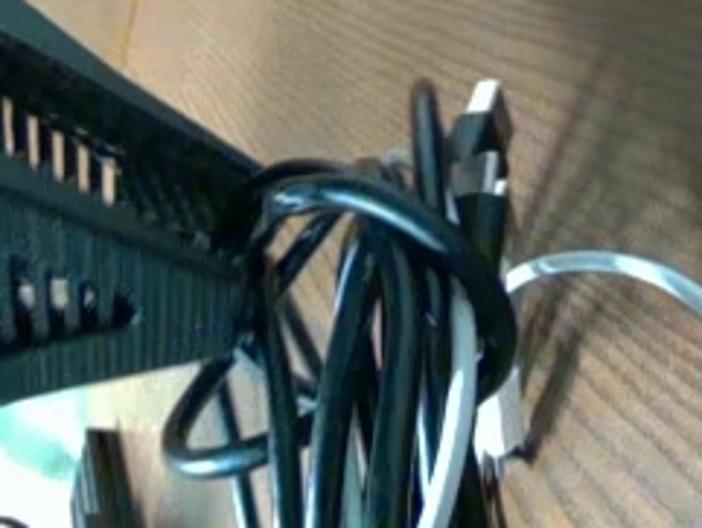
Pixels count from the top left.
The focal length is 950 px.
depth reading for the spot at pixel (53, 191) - 126 millimetres
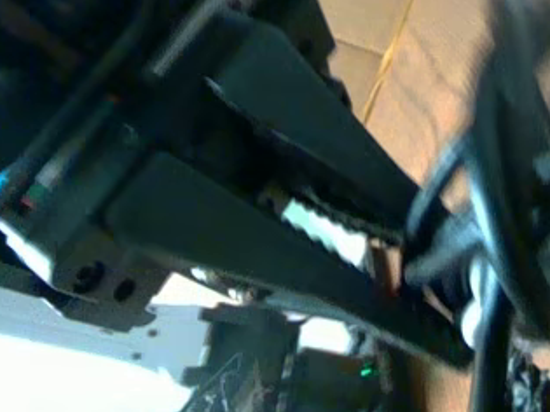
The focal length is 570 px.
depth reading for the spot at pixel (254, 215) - 118 millimetres
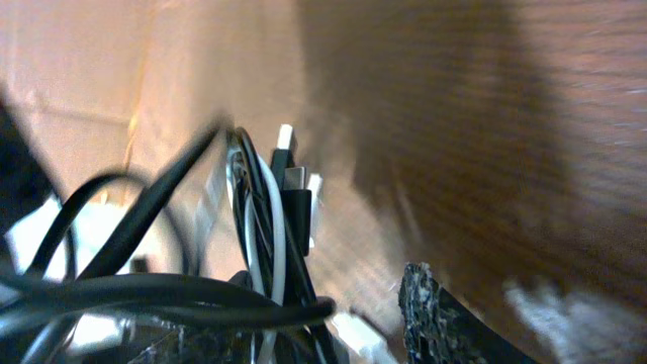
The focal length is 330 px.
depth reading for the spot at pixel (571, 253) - 78 millimetres
